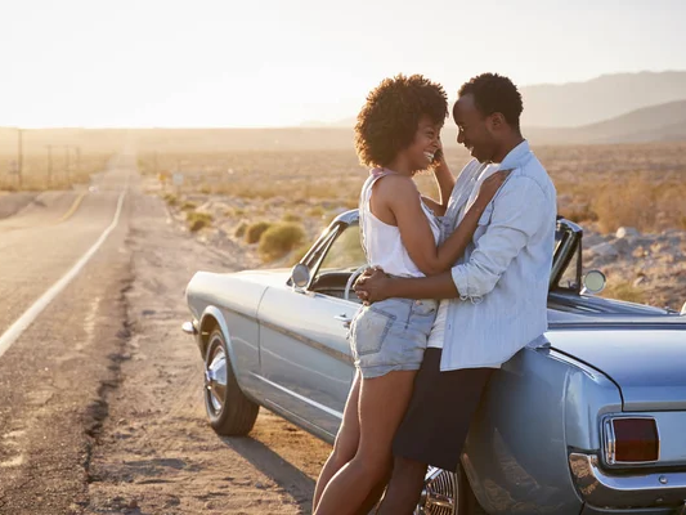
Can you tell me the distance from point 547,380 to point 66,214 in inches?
1640

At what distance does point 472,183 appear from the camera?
3596 millimetres

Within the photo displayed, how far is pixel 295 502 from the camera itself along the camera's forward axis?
197 inches

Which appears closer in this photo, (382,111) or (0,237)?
(382,111)

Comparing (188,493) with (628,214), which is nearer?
(188,493)

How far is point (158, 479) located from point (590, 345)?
2.78 meters

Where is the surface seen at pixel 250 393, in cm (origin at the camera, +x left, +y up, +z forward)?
(55, -81, 595)

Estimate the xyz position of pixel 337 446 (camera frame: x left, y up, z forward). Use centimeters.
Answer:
(2, -70, 371)

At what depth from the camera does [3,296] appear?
13.1 metres

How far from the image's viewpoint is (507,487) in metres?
3.39

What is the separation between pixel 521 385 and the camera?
3354 mm

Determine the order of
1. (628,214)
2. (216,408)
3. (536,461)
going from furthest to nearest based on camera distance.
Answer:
(628,214) > (216,408) > (536,461)

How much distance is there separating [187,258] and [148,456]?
14952 millimetres

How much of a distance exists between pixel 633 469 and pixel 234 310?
3.43 metres

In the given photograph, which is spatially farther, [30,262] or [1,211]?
[1,211]

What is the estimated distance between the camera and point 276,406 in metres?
5.52

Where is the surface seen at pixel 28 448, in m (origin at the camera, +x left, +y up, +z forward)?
(1.83, -1.11, 5.85)

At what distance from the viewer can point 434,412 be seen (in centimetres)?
336

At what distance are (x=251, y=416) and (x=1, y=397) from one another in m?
2.07

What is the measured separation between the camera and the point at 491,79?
11.3 ft

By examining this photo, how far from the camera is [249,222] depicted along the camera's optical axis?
3049 centimetres

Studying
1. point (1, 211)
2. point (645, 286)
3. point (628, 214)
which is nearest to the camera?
point (645, 286)

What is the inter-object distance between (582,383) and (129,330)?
822 centimetres
